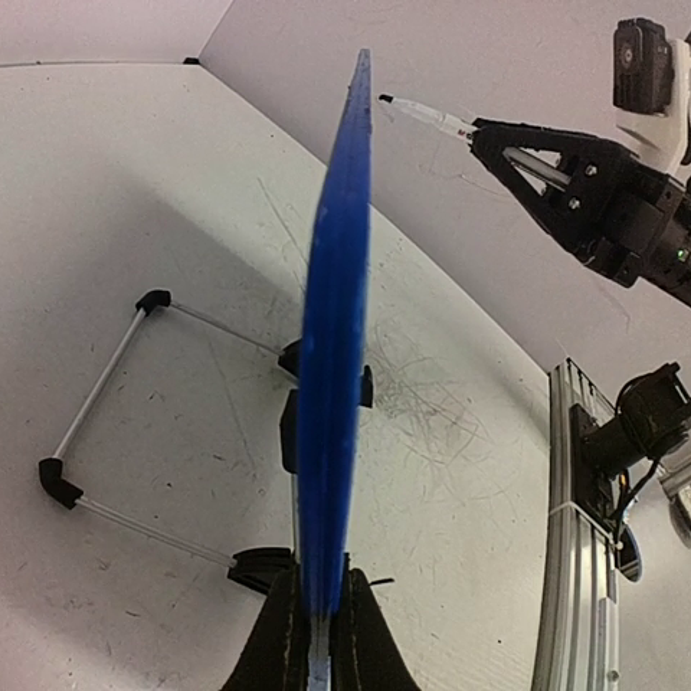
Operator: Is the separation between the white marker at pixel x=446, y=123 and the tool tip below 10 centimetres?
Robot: no
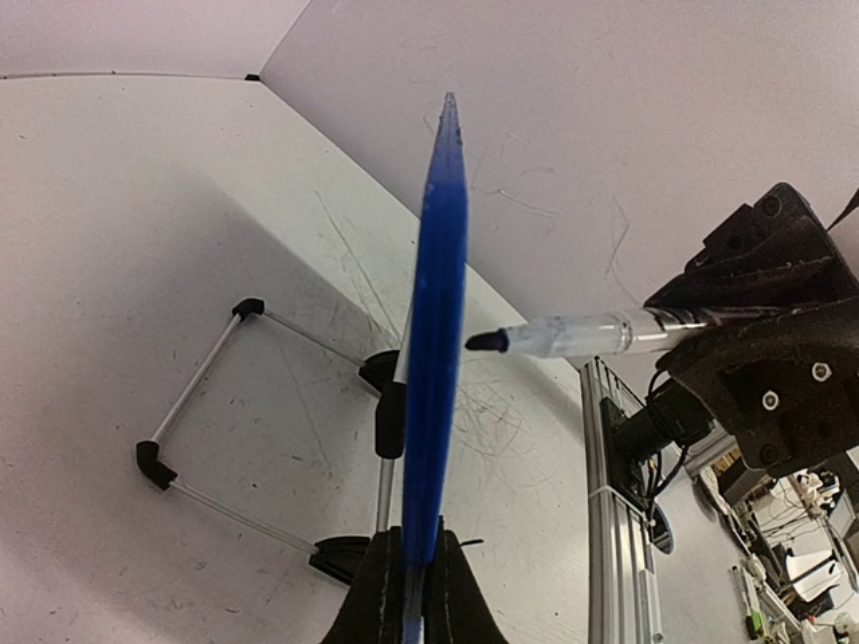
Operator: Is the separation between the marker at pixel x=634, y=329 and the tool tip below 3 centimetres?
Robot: no
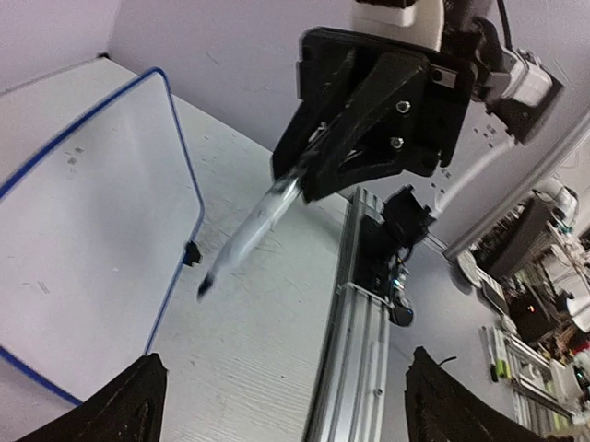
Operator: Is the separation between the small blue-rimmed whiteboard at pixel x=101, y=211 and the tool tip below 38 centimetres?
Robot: yes
